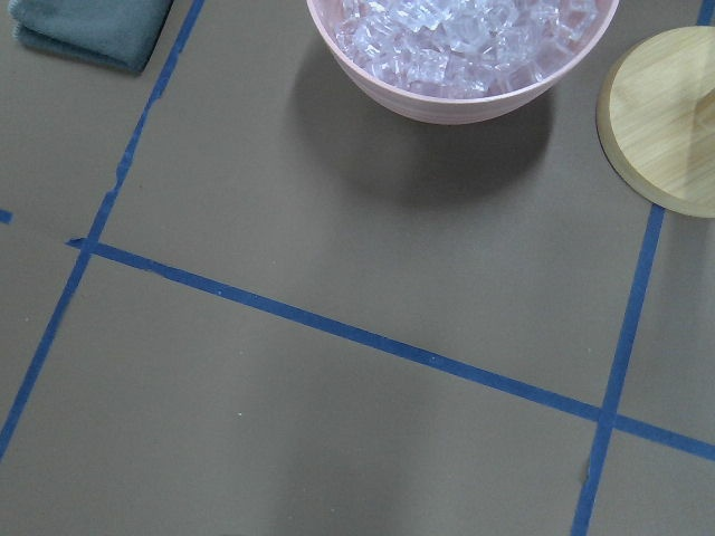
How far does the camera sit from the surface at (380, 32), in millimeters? About 364 mm.
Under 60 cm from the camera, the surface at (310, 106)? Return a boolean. true
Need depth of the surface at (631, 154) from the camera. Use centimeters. Close to 37.8 cm.
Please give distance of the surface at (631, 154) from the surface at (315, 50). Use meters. Estimated: 0.258 m.
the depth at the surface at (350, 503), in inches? I'd estimate 13.8 in.
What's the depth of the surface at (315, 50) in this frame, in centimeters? About 42.3 cm.
